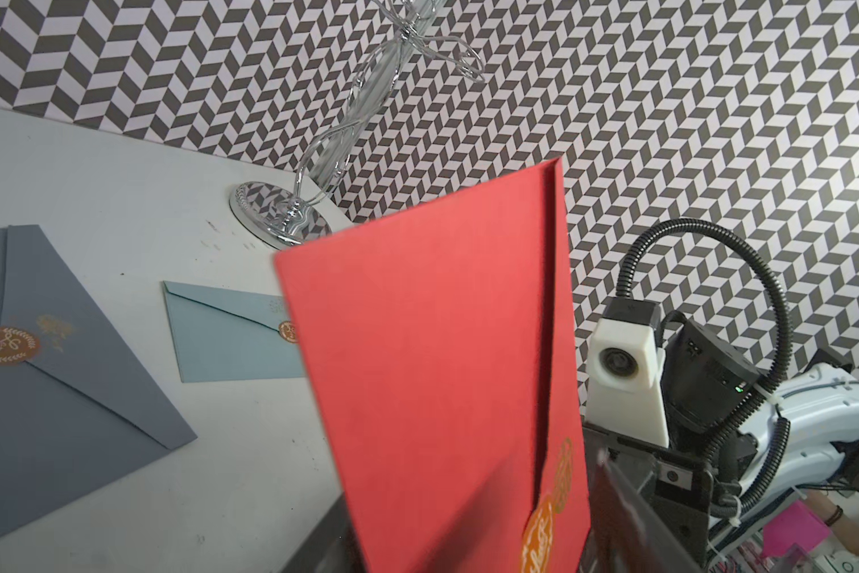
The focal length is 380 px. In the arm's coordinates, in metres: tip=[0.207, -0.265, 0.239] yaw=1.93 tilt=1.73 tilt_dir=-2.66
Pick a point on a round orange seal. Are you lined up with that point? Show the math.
Round orange seal: pixel (17, 341)
Going straight down, the gripper lands at: (470, 473)
Offset right in the picture ≈ -0.217 m
Offset up in the picture ≈ 0.154 m
Picture right, in the arm's axes = (cos(yaw), sin(yaw)) = (cos(1.93), sin(1.93)) = (-0.352, 0.936)
Picture up, in the arm's axes = (-sin(yaw), cos(yaw)) = (-0.936, -0.352)
Move = offset right × picture right + offset up × picture up = -0.217 × (-0.352, 0.936) + 0.154 × (-0.936, -0.352) = (-0.068, -0.257) m
Goal = tip + move = (0.207, -0.265) + (-0.068, -0.257) = (0.139, -0.522) m
Distance to move = √((-0.068)² + (-0.257)²) = 0.266 m
Lined up (within 0.02 m)? 0.266 ≥ 0.02, so no
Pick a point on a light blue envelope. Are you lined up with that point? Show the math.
Light blue envelope: pixel (229, 327)
Going straight down, the gripper lands at: (470, 473)
Offset right in the picture ≈ -0.138 m
Offset up in the picture ≈ 0.267 m
Picture right, in the arm's axes = (cos(yaw), sin(yaw)) = (cos(1.93), sin(1.93)) = (-0.352, 0.936)
Picture up, in the arm's axes = (-sin(yaw), cos(yaw)) = (-0.936, -0.352)
Move = offset right × picture right + offset up × picture up = -0.138 × (-0.352, 0.936) + 0.267 × (-0.936, -0.352) = (-0.201, -0.223) m
Goal = tip + move = (0.207, -0.265) + (-0.201, -0.223) = (0.006, -0.488) m
Distance to move = √((-0.201)² + (-0.223)²) = 0.300 m
Lined up (within 0.02 m)? 0.300 ≥ 0.02, so no
